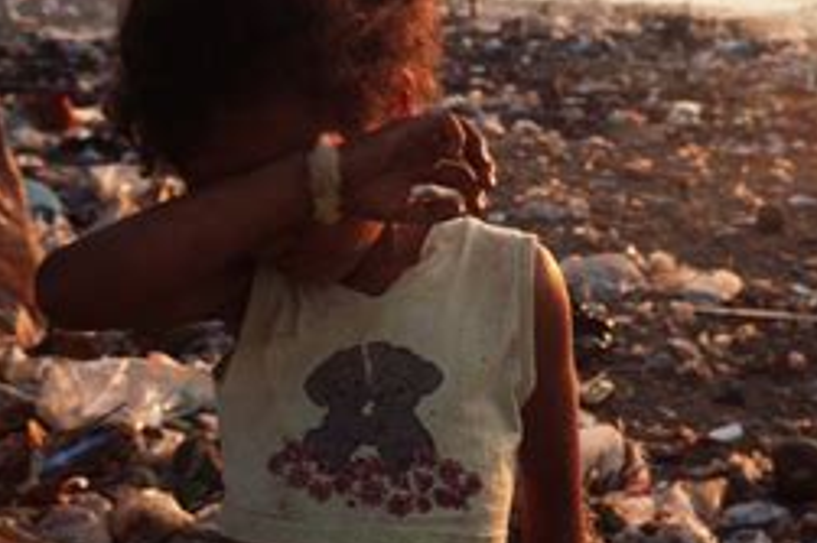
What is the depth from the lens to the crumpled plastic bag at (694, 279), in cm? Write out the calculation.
Opposite edges: (644, 266), (742, 293)
Physical size across the line of sight ≈ 40.5 cm
Size in pixels = √((742 − 644)² + (293 − 266)²) = 102 px
Focal length ≈ 1180 px
Distance = focal length × physical size ÷ size in pixels = 1180 × 40.5 ÷ 102 = 468.5 cm
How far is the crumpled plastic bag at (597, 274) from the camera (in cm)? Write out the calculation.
Opposite edges: (568, 283), (643, 273)
Physical size across the line of sight ≈ 29.7 cm
Size in pixels = √((643 − 568)² + (283 − 273)²) = 76 px
Distance = focal length × physical size ÷ size in pixels = 1180 × 29.7 ÷ 76 = 461.1 cm
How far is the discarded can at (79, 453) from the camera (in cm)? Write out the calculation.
Opposite edges: (36, 478), (132, 427)
Physical size across the line of sight ≈ 25.6 cm
Size in pixels = √((132 − 36)² + (478 − 427)²) = 109 px
Distance = focal length × physical size ÷ size in pixels = 1180 × 25.6 ÷ 109 = 277.1 cm
